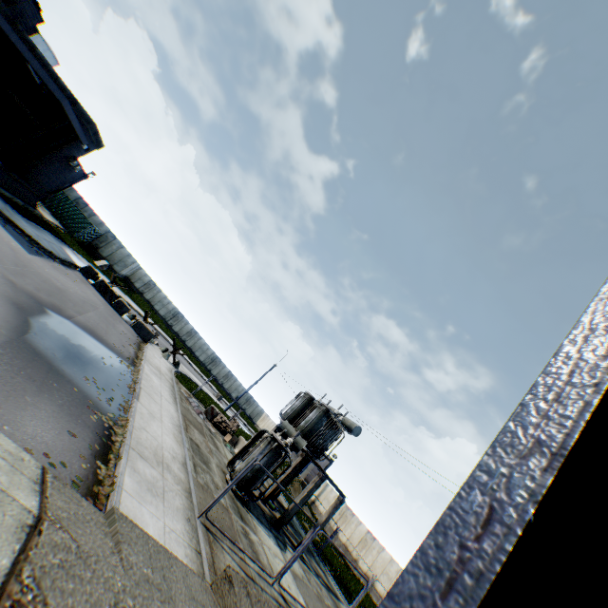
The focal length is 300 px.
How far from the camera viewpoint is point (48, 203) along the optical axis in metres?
31.5

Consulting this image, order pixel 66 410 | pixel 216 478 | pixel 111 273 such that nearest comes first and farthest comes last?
1. pixel 66 410
2. pixel 216 478
3. pixel 111 273

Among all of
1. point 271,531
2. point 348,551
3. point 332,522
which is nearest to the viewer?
point 271,531

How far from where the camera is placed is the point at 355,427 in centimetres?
2148

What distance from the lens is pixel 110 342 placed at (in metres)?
15.3

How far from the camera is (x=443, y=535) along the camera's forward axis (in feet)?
3.41

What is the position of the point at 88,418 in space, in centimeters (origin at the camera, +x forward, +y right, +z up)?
(799, -566, -301)

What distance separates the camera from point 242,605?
20.2 feet

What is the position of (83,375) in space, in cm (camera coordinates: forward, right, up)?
(962, -699, -227)

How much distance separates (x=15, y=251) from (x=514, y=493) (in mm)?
17885

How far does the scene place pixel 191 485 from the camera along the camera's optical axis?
10.0 meters

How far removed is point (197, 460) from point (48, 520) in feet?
31.8

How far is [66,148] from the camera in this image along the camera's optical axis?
70.9 ft

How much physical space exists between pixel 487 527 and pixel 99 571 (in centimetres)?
501

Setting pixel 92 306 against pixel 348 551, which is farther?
pixel 348 551

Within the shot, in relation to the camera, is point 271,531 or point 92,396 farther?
point 271,531

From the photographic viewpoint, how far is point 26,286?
1103cm

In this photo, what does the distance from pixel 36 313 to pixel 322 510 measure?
125 feet

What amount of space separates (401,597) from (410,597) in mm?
31

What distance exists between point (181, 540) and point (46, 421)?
4.06m

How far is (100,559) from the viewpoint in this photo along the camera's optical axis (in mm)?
3979

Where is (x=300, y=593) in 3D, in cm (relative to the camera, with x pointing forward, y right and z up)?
(1155, -13, -1100)

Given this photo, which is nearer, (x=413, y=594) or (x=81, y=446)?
(x=413, y=594)
